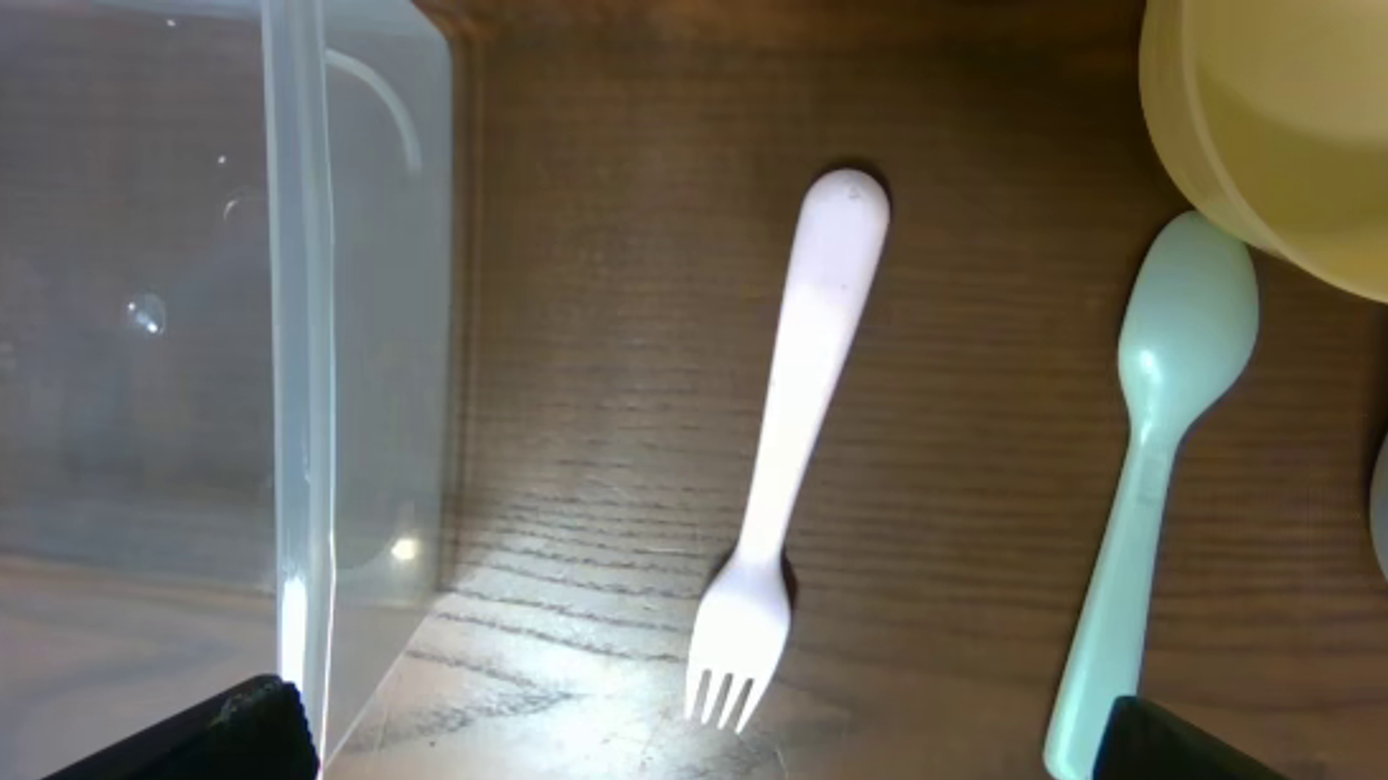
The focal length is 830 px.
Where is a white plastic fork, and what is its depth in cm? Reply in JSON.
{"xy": [741, 626], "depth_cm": 22.6}
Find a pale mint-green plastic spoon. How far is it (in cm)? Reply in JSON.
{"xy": [1188, 339], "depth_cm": 20.2}
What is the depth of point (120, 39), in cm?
21.0
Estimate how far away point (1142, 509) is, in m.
0.216
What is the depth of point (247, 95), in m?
0.211
